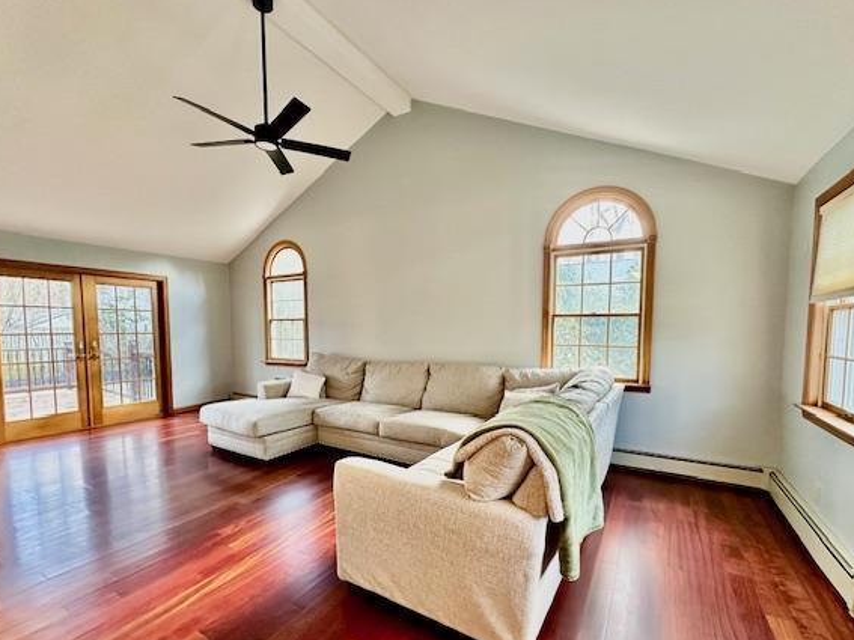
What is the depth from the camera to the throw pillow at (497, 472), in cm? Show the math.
Edges: (463, 464), (532, 464)
Physical size parallel to the image plane ≈ 26.5 cm
Size in pixels = 532 − 463 = 69 px
Focal length ≈ 410 px
Depth = focal length × physical size / size in pixels = 410 × 26.5 / 69 = 157.5 cm
